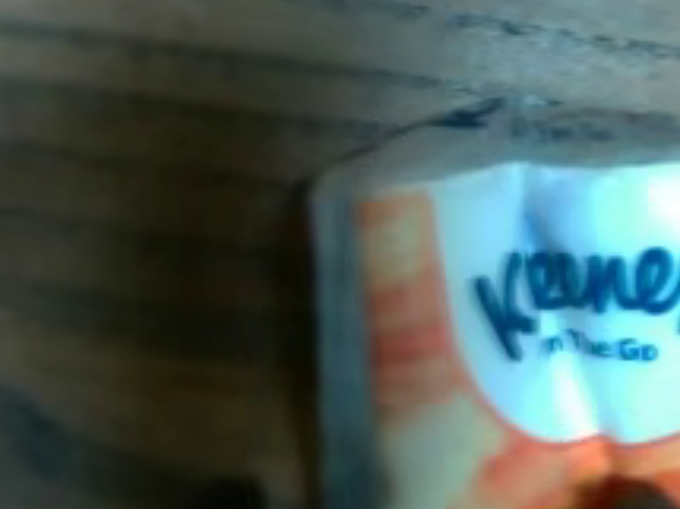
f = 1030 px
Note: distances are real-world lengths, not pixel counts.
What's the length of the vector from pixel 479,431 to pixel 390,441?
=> 0.8 centimetres.
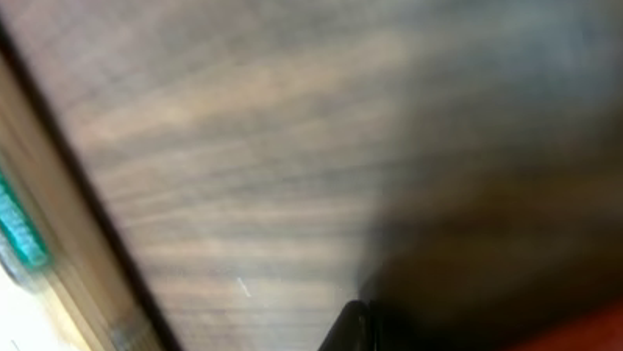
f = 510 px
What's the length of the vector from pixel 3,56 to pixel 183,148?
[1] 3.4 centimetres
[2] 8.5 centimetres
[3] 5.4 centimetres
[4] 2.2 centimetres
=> 3
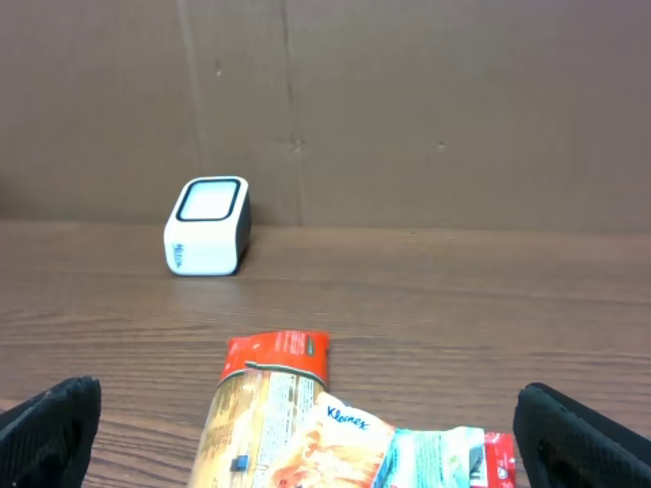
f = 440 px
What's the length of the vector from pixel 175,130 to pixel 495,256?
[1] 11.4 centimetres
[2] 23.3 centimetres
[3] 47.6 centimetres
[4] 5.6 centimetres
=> 3
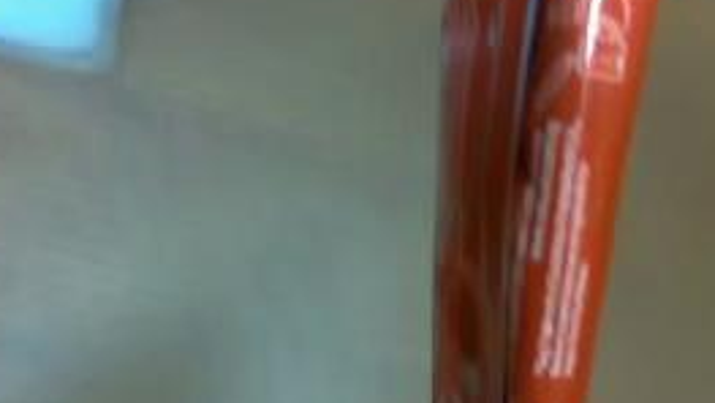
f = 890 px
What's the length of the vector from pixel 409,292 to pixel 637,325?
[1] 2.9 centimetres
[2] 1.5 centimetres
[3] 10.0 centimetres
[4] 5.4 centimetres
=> 3
